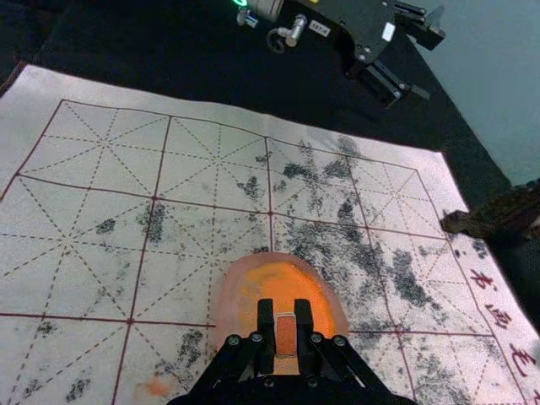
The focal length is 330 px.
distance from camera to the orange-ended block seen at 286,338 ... 150 millimeters
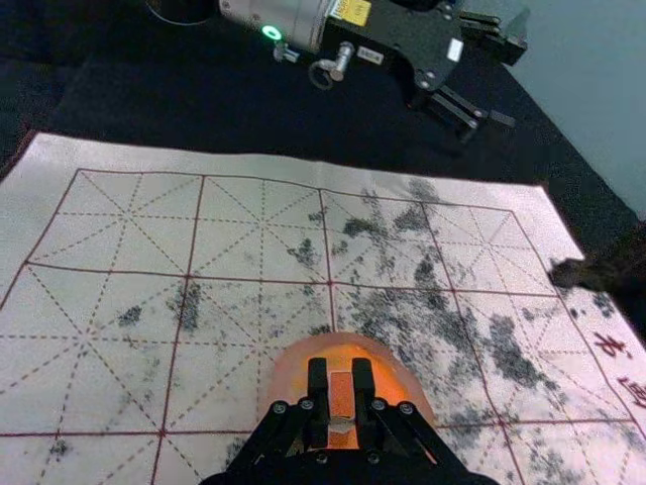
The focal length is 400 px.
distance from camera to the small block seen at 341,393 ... 154 millimeters
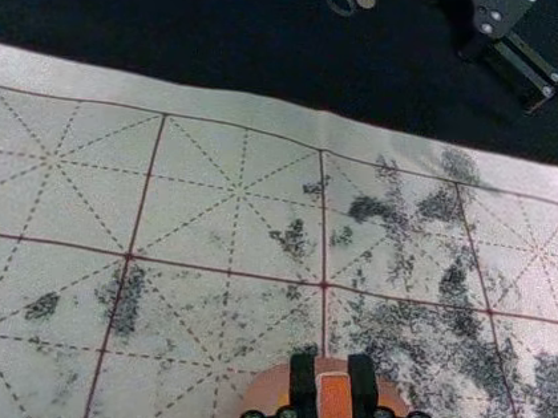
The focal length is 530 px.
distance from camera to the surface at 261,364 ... 240 millimeters
